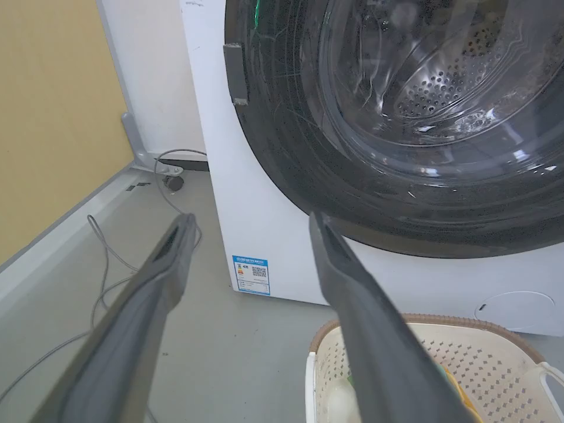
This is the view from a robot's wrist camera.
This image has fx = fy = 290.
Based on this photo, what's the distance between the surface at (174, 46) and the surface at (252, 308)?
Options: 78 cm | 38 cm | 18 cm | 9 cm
78 cm
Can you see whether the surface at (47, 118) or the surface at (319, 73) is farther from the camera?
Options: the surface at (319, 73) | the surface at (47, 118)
the surface at (47, 118)
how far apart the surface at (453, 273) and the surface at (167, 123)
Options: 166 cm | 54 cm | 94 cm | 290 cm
94 cm
